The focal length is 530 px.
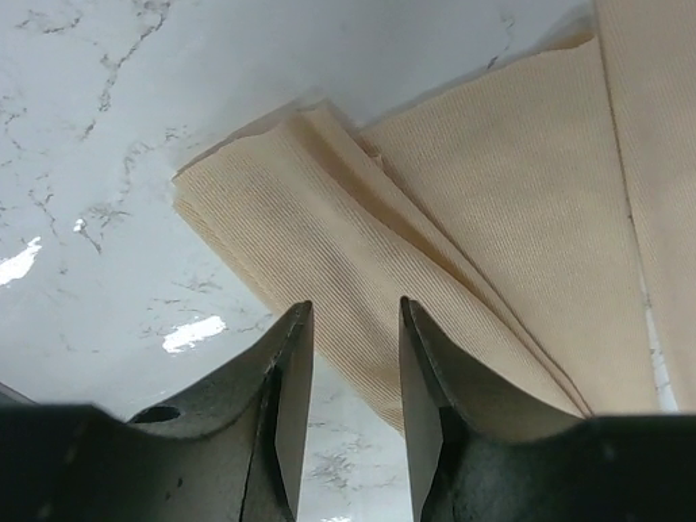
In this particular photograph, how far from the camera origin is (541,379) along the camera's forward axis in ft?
0.78

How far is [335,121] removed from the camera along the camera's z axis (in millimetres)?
149

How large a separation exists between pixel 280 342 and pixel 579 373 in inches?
7.00

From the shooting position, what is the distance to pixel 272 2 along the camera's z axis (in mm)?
127

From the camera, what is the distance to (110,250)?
0.17 meters

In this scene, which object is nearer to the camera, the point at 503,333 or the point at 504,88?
the point at 504,88

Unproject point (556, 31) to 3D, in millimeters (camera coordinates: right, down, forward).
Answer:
(55, -60, 136)

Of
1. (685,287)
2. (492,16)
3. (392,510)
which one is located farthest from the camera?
(392,510)

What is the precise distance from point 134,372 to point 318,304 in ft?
0.28

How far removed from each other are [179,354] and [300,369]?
0.359 feet

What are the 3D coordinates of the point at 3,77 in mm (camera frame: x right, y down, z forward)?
(-88, -47, 135)

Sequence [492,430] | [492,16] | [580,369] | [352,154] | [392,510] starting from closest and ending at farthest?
[492,430], [492,16], [352,154], [580,369], [392,510]

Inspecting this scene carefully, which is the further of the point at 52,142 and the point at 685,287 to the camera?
the point at 685,287

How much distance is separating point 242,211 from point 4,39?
7.4 centimetres

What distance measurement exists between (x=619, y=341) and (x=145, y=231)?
194 millimetres

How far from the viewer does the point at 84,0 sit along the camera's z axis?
4.89 inches

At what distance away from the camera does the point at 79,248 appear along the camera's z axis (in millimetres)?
173

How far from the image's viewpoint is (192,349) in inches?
8.29

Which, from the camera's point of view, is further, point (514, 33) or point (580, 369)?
point (580, 369)

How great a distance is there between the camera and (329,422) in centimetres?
25.2

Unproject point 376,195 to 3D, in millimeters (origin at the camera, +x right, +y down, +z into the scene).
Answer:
(9, -20, 165)

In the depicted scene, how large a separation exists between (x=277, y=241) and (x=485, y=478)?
0.13 m

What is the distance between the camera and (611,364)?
0.23m
